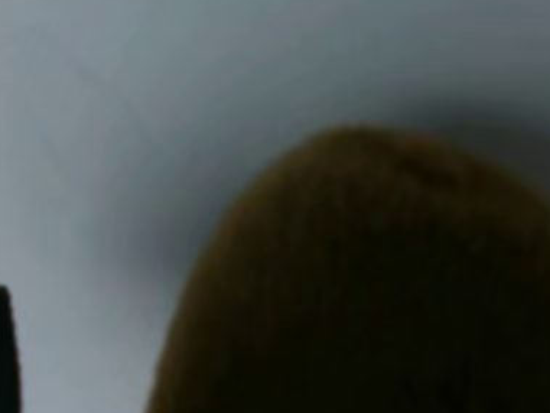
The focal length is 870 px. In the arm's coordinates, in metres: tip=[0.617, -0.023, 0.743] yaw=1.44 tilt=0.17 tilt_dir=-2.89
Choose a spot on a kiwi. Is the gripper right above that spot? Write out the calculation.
Kiwi: at (384, 299)
Where the gripper would land: (321, 325)
Error right in the image: about 0.008 m
Error up in the image: about 0.009 m
Image right, in the arm's axes = (cos(yaw), sin(yaw)) = (cos(1.44), sin(1.44)) = (0.130, 0.991)
Image up, in the arm's axes = (-sin(yaw), cos(yaw)) = (-0.991, 0.130)
Move = error right * image right + error up * image up = 0.008 * (0.130, 0.991) + 0.009 * (-0.991, 0.130) = (-0.008, 0.009) m
New position = tip + move = (0.617, -0.023) + (-0.008, 0.009) = (0.609, -0.014) m
Distance to move = sqrt((-0.008)^2 + 0.009^2) = 0.012 m
Lined up (within 0.02 m)? 0.012 < 0.02, so yes
